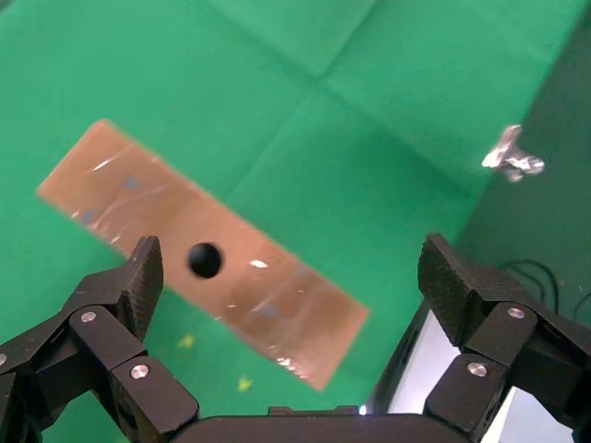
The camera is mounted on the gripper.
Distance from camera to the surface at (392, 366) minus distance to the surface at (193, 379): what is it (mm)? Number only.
64
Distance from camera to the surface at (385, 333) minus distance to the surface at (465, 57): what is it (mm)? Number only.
-103
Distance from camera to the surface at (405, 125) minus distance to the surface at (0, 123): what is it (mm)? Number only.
141
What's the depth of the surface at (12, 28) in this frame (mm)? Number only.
421
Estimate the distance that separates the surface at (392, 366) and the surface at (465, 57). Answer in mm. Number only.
438
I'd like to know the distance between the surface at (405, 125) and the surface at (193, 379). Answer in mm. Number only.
408
